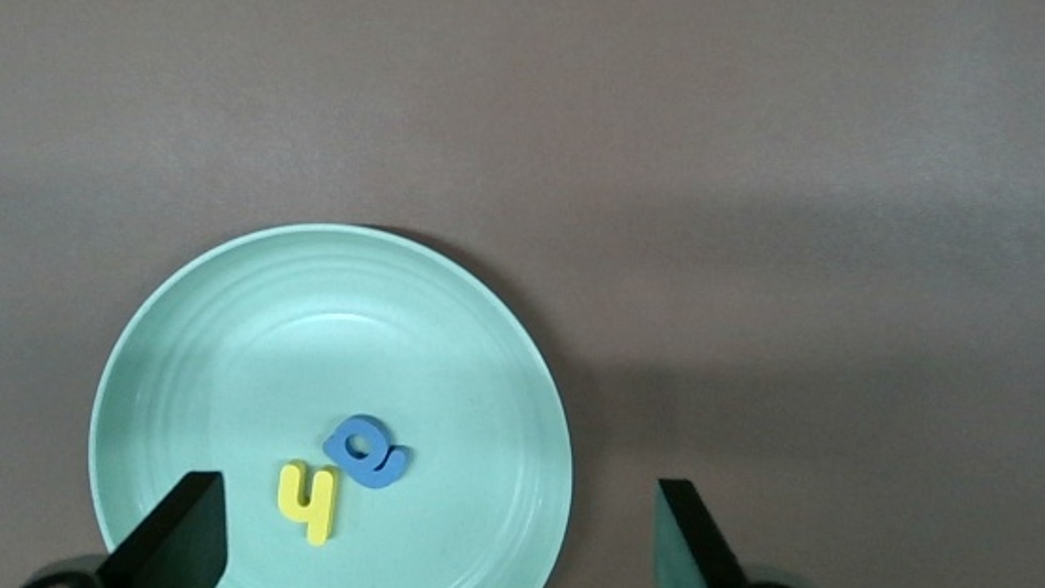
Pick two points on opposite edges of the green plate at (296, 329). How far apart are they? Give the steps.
Real size ≈ 19.8 cm
Edge pixels: (91, 453), (568, 453)
Size in the image = 568 - 91 = 477 px
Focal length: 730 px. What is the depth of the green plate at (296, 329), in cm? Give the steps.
Depth = focal length · real size / size in the image = 730 · 19.8 / 477 = 30.3 cm
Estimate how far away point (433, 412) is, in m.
0.31
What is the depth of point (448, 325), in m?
0.30
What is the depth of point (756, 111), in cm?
30.3
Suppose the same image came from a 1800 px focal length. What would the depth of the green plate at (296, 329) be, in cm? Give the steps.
Depth = focal length · real size / size in the image = 1800 · 19.8 / 477 = 74.7 cm
